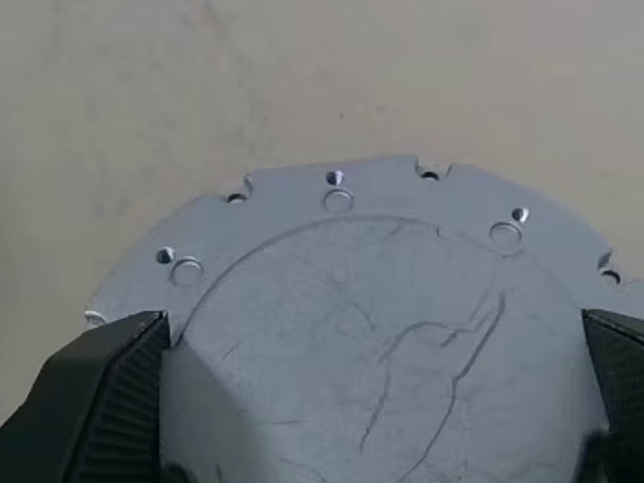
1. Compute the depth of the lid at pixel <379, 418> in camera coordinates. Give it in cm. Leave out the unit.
9.2
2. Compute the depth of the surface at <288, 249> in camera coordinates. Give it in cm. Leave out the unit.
10.5
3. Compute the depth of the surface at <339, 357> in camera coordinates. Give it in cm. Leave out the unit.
9.5
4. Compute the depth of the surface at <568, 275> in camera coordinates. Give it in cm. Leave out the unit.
10.2
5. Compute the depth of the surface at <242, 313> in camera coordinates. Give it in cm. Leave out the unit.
10.0
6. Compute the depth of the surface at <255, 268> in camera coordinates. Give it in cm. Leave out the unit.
10.5
